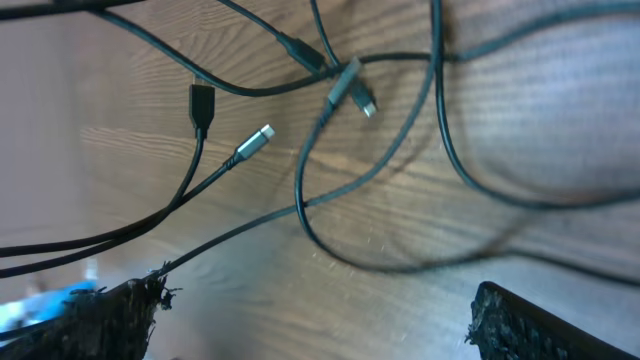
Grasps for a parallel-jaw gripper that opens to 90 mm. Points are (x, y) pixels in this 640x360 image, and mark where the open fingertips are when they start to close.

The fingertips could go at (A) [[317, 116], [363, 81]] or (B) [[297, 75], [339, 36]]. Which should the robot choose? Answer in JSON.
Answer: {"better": "B", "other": "misses"}

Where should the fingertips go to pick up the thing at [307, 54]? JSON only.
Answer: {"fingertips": [[298, 65], [326, 32]]}

